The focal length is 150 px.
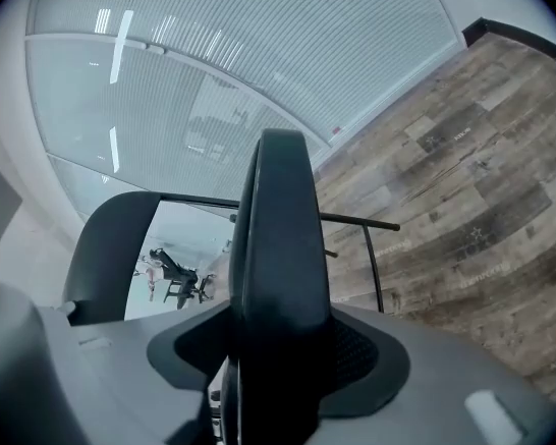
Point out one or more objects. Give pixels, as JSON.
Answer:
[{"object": "backrest", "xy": [105, 243]}, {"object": "thick seat", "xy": [279, 274]}]

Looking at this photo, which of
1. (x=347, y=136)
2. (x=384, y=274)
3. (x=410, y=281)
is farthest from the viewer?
(x=347, y=136)

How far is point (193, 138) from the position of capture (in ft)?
2.785

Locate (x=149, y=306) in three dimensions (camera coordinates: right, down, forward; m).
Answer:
(-2.944, 1.885, 2.614)

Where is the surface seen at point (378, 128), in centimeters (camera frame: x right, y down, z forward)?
(55.4, -52.4, 69.5)

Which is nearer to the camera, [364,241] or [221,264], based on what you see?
[364,241]

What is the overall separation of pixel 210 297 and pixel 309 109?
276.7 cm

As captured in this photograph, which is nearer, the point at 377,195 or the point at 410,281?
the point at 410,281

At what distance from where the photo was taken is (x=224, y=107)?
71.2 centimetres

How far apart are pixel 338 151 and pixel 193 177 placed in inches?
42.34

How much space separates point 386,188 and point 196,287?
3.066 meters

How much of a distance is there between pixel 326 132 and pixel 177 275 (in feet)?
9.320

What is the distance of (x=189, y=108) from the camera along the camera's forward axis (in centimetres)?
68.8

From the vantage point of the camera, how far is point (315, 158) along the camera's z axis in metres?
1.007

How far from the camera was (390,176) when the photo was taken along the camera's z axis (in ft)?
1.923

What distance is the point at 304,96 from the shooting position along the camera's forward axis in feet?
2.224

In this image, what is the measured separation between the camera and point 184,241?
205.7 cm

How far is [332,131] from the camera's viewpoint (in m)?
0.845
